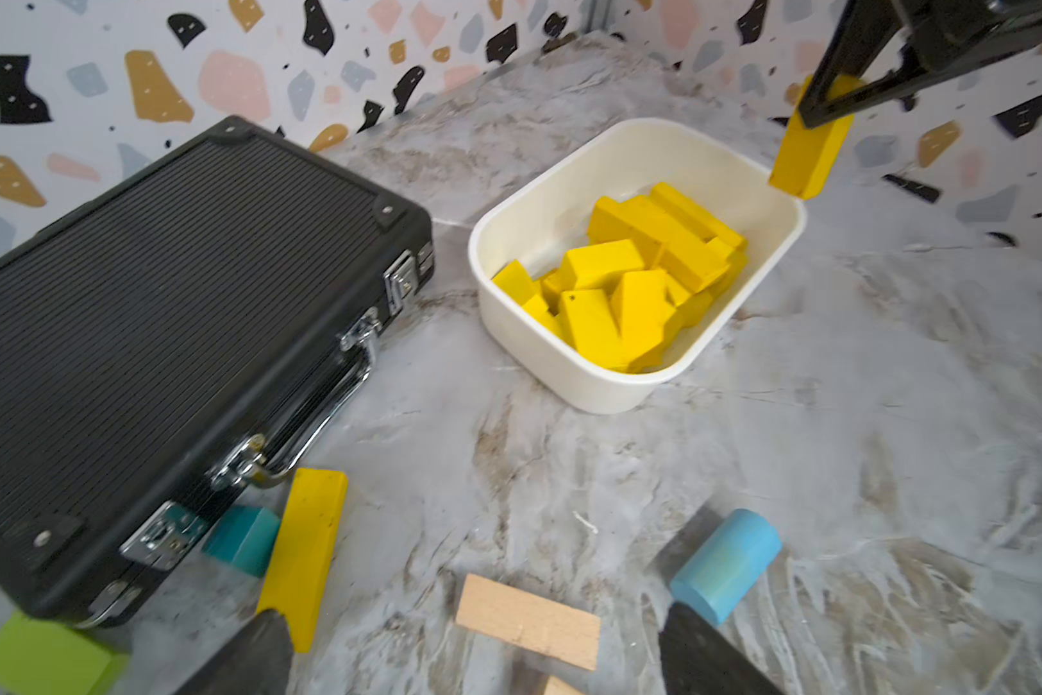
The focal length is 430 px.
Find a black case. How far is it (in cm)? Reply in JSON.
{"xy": [134, 330], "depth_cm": 25.0}
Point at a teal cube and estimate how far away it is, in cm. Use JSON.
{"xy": [244, 538], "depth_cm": 22.1}
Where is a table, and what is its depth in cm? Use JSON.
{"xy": [865, 415], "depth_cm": 31.2}
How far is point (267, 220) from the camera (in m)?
0.297
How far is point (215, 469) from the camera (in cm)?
22.8
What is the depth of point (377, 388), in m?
0.307
